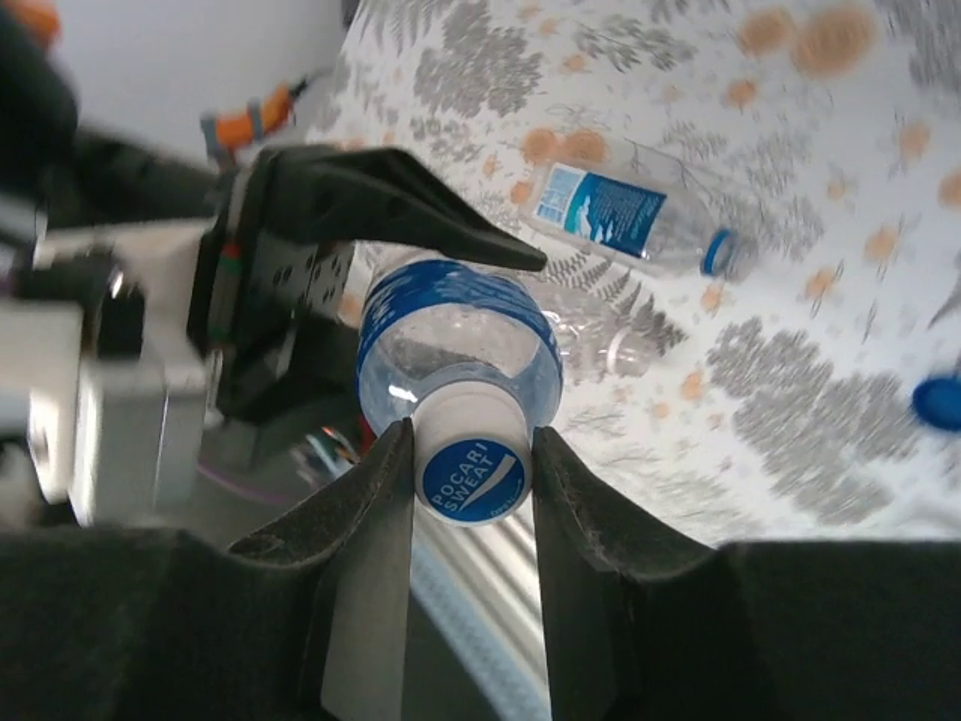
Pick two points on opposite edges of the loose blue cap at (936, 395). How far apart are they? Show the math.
Real span ≈ 2.7 cm
Endpoints: (936, 376), (936, 428)
Span in the image = 428 − 376 = 52 px
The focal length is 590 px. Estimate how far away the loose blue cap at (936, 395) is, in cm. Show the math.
Distance = focal length × real span ÷ span in the image = 590 × 2.7 ÷ 52 = 30.6 cm
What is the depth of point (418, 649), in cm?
52.9
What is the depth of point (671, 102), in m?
0.407
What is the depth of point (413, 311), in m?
0.169
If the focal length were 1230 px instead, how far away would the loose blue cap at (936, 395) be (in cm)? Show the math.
Distance = focal length × real span ÷ span in the image = 1230 × 2.7 ÷ 52 = 63.9 cm
